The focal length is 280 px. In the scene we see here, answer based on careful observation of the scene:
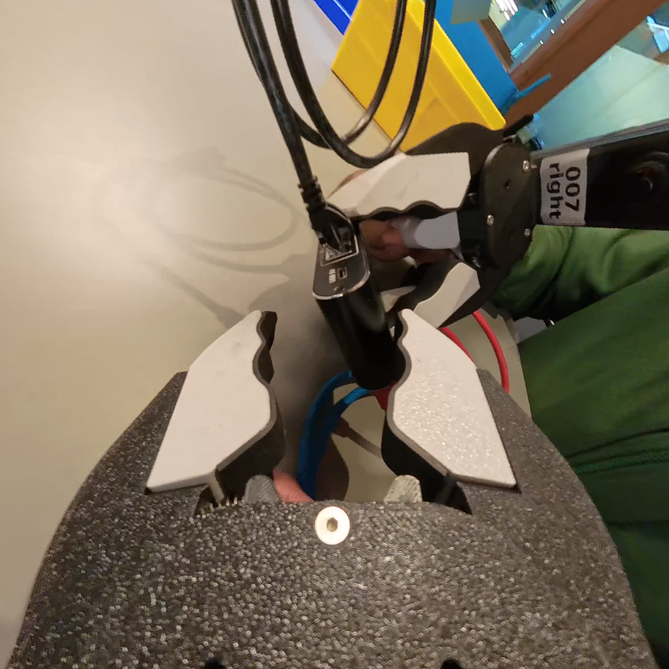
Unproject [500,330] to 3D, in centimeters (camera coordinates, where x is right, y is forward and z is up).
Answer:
(23.3, 39.4, 0.6)

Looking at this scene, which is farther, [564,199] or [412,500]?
[564,199]

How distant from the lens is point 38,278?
0.112 meters

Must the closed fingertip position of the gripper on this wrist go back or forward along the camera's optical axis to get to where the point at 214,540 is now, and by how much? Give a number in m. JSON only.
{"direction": "back", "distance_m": 0.096}

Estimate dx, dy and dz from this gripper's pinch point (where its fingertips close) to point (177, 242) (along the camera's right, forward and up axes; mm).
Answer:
(-85, 10, 40)

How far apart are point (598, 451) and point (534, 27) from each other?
20.302 ft

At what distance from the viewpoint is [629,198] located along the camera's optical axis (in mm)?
134

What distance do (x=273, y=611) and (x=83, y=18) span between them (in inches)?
12.06

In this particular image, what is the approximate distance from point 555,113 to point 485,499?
4.928 metres

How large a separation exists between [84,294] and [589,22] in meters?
1.884

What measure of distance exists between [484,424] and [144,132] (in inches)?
9.08

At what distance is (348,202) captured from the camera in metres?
0.125

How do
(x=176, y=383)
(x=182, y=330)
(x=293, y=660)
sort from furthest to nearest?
(x=182, y=330) > (x=176, y=383) > (x=293, y=660)

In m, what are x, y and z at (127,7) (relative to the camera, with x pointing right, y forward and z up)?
(-0.147, 0.199, 0.232)

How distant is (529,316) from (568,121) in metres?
4.196

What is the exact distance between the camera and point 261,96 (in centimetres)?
25.8

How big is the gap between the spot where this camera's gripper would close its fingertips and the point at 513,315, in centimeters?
42.0

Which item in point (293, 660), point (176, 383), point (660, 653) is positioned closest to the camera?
point (293, 660)

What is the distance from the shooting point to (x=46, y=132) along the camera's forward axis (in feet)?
0.442

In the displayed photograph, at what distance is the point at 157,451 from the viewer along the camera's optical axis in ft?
0.216

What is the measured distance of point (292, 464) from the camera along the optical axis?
0.472 feet

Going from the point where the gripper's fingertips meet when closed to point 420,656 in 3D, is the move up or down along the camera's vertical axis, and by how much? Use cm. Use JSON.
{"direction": "down", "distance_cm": 5.3}

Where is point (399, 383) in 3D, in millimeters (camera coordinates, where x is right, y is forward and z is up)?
(20, 85, -15)

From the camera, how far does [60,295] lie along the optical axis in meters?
0.114

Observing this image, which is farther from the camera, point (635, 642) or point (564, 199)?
point (564, 199)

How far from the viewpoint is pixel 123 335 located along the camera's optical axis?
122 millimetres
